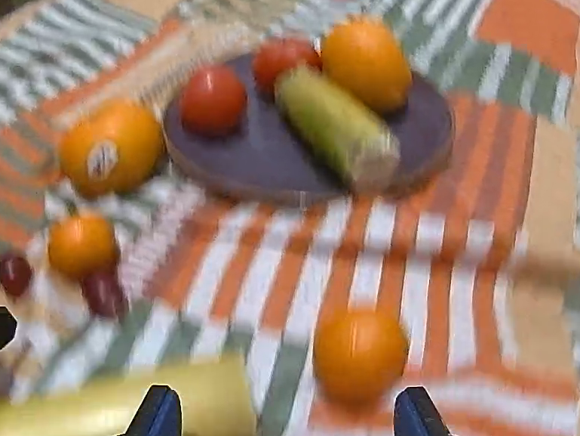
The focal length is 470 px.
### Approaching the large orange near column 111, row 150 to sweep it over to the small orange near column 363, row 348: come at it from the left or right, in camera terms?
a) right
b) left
b)

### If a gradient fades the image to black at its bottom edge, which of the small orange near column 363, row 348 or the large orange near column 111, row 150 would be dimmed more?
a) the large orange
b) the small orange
b)

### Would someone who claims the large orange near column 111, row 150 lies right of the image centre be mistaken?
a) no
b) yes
b)

